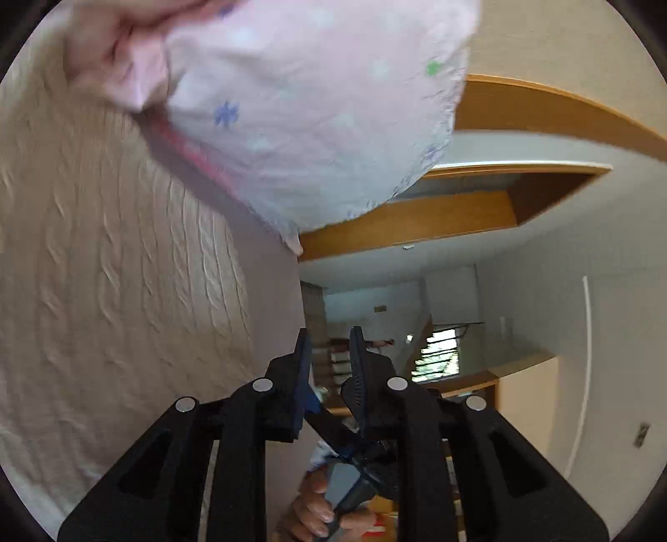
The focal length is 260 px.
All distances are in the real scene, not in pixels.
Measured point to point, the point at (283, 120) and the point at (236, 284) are 179 millimetres apart.
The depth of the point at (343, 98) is 173 millimetres.
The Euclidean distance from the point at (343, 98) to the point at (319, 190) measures 129 millimetres.
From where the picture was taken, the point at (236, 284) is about 275 millimetres away.
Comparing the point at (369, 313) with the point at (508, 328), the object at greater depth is the point at (369, 313).
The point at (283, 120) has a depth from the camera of 178 millimetres.
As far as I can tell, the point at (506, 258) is 2437 millimetres from the camera.
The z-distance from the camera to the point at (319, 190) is 293 millimetres.
